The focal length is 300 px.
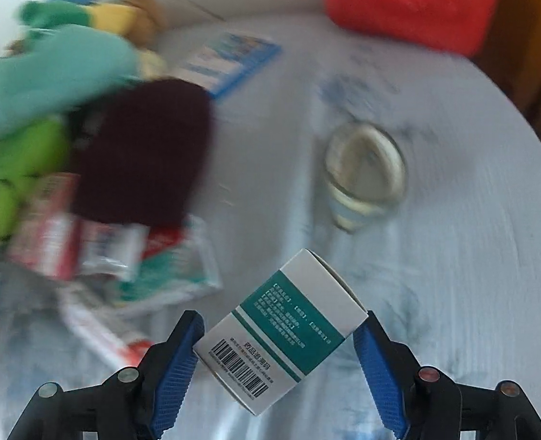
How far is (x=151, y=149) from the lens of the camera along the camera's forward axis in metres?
0.272

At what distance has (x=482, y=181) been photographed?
288 millimetres

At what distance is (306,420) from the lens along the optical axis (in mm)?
201

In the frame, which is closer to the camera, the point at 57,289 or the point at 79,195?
the point at 79,195

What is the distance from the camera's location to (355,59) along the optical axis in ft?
1.318

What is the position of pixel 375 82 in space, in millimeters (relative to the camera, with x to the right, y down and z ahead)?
(148, -200, 373)

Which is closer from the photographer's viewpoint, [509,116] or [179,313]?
[179,313]

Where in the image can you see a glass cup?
(364, 175)

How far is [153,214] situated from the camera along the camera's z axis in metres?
0.258

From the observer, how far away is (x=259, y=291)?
0.106 metres

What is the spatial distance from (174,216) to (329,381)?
201 mm

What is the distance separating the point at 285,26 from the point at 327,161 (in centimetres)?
36.6

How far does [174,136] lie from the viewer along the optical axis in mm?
293

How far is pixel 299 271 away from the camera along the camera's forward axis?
10.8 cm

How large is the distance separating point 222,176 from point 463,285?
0.274 m

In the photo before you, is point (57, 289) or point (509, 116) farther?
point (509, 116)

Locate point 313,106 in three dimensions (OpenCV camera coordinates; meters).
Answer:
(0.054, -0.145, 0.353)

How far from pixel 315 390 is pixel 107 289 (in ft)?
0.690
